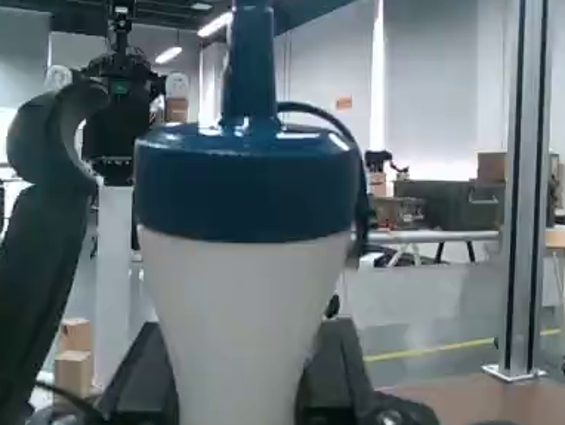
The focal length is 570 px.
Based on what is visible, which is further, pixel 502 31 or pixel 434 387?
pixel 502 31

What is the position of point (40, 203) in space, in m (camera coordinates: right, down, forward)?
(-0.425, -0.017, 1.006)

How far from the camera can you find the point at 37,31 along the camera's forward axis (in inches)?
276.69

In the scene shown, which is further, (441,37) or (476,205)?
(441,37)

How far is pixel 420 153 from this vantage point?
18.545 feet

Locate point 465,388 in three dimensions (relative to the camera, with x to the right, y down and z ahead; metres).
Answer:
(0.219, 0.210, 0.702)

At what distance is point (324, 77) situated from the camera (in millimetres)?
6841

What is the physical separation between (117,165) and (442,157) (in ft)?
13.020

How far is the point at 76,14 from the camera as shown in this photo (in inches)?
282.61

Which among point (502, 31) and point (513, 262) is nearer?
point (513, 262)

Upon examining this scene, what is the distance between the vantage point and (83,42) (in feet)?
23.735

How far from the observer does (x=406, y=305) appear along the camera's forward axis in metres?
2.550

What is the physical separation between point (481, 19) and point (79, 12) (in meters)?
5.011

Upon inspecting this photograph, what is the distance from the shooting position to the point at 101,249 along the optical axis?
2.019 meters

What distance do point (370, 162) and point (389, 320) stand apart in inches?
103.58

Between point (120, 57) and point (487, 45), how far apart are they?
383.1 cm

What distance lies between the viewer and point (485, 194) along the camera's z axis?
267.4 cm
